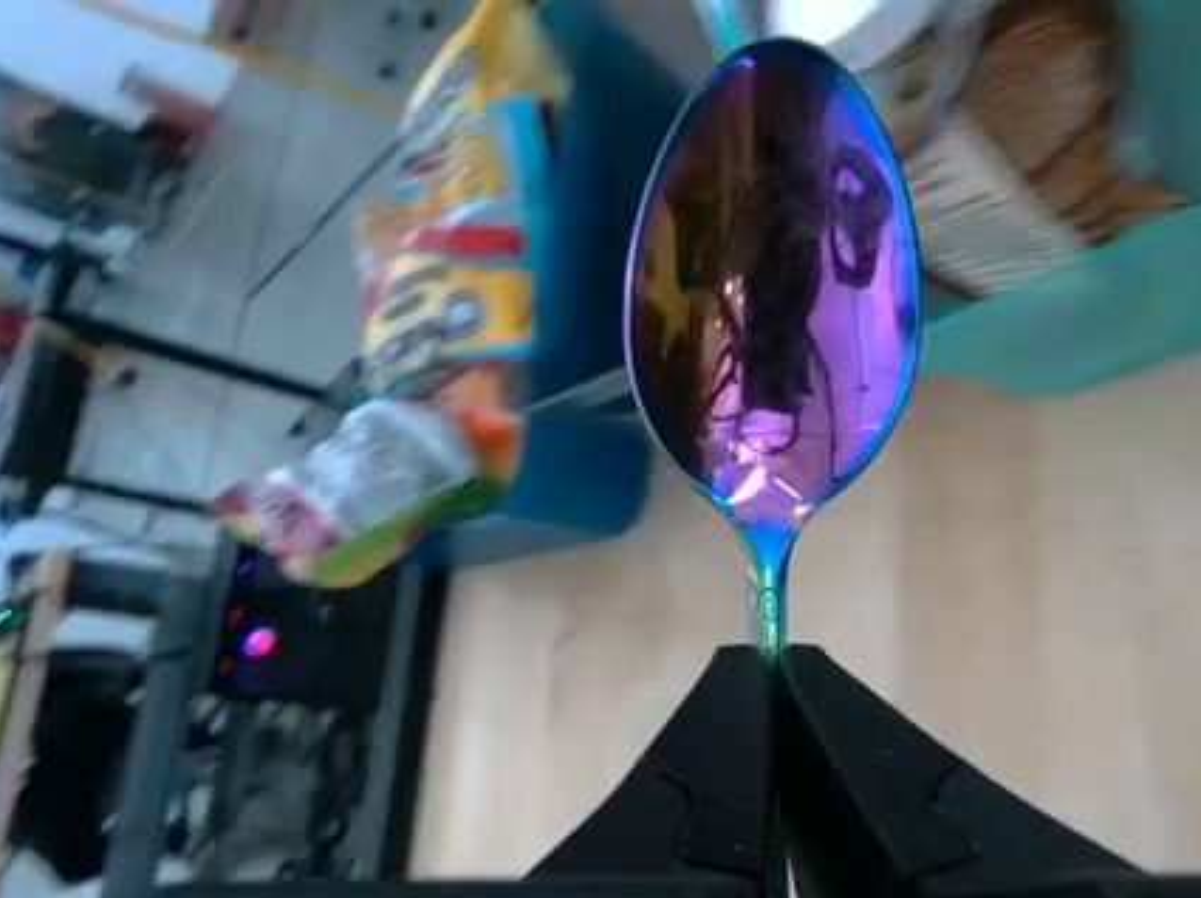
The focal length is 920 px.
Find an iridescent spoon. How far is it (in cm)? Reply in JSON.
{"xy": [770, 337], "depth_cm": 10.0}
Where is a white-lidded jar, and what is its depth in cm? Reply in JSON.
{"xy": [902, 40], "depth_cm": 18.9}
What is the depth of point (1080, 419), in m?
0.245
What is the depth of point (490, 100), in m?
0.415
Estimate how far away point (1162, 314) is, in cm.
20.0
